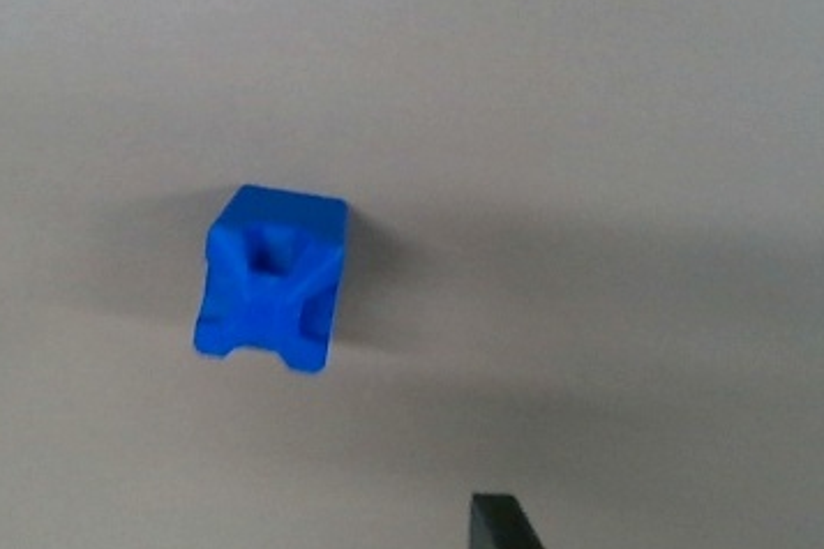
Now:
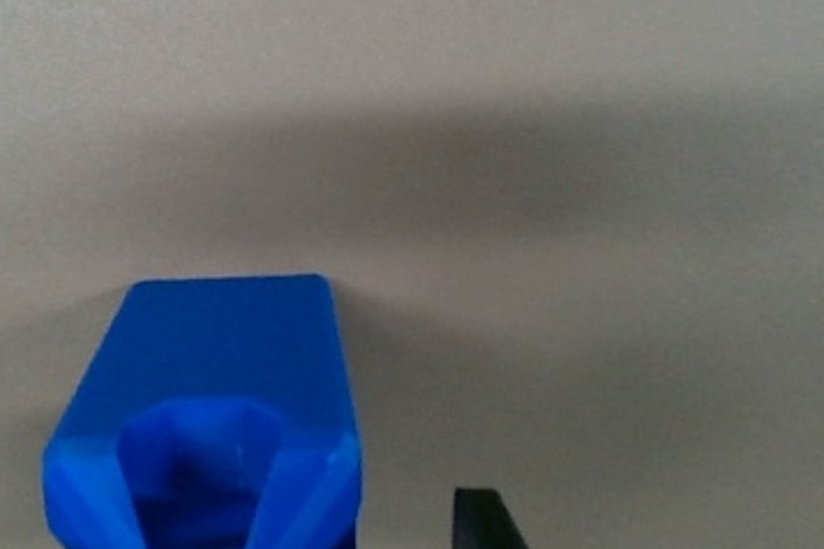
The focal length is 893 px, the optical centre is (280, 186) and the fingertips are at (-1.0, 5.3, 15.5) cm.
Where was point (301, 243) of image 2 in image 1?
[335, 181]
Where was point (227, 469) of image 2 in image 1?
[282, 258]
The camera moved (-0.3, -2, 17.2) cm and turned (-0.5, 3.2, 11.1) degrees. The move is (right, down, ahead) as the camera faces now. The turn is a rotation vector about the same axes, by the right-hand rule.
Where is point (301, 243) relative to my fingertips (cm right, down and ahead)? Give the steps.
Same point in image 1: (335, 181)
Lens distortion: small
Without the rotation = (335, 181) rotated by (0.5, -3.2, -11.1) degrees = (283, 168)
Parallax in y = 168 − 243 = -75 px
Pixels from centre = 168 − 186 = -18 px
Depth = (focal length × move down − pixels from centre × move ahead) / parallax = (893 × (-2) − (-18) × 17.2) / (-75) = (-1786 − (-309.6)) / (-75) = -1476.4 / (-75) = 19.7 cm
Right of the camera = (x − centre x) × depth / focal length = (301 − 280) × 19.7 / 893 = 0.5 cm
Down from the camera = (y − centre y) × depth / focal length = (243 − 186) × 19.7 / 893 = 1.3 cm
From the fingertips = (right, down, depth) − fingertips = (0.5, 1.3, 19.7) − (-1.0, 5.3, 15.5) = (1.5, -4.0, 4.2) cm
Between the fingers? no
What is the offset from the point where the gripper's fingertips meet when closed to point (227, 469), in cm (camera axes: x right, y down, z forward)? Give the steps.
Same point in image 1: (282, 258)
Lens distortion: small
Without the rotation = (282, 258) rotated by (0.5, -3.2, -11.1) degrees = (245, 253)
Parallax in y = 253 − 469 = -216 px
Pixels from centre = 253 − 186 = 67 px
Depth = (focal length × move down − pixels from centre × move ahead) / parallax = (893 × (-2) − 67 × 17.2) / (-216) = (-1786 − 1152.4) / (-216) = -2938.4 / (-216) = 13.6 cm
Right of the camera = (x − centre x) × depth / focal length = (227 − 280) × 13.6 / 893 = -0.8 cm
Down from the camera = (y − centre y) × depth / focal length = (469 − 186) × 13.6 / 893 = 4.3 cm
From the fingertips = (right, down, depth) − fingertips = (-0.8, 4.3, 13.6) − (-1.0, 5.3, 15.5) = (0.2, -1.0, -1.9) cm
Between the fingers? maybe
